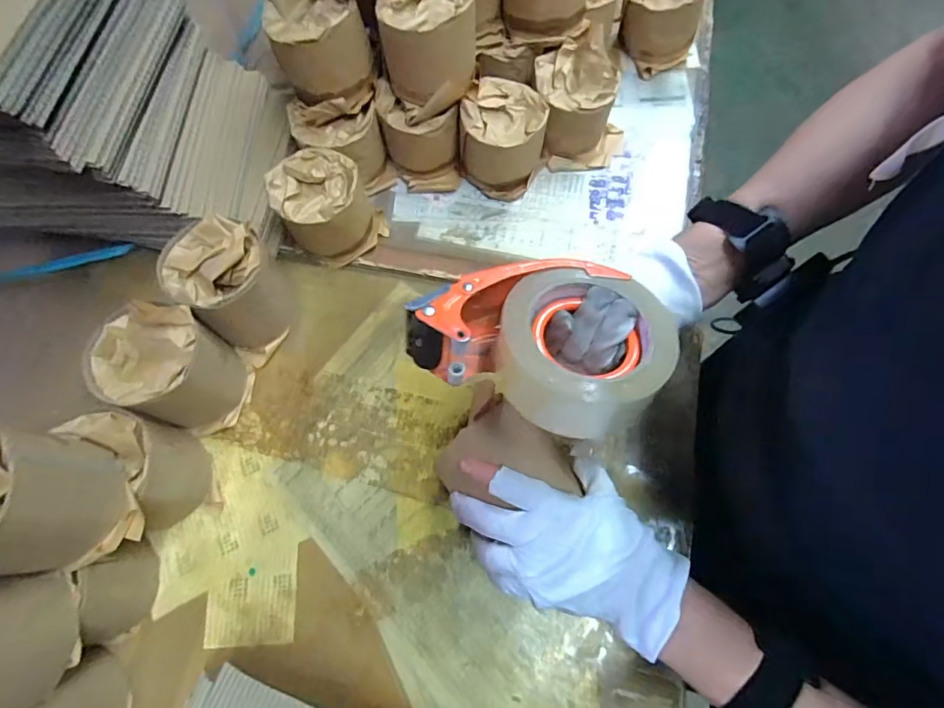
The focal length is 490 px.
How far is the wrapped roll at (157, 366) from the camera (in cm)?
46.2
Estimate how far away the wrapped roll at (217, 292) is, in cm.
49.3
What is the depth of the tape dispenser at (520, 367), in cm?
34.2
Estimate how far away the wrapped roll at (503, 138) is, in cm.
55.8
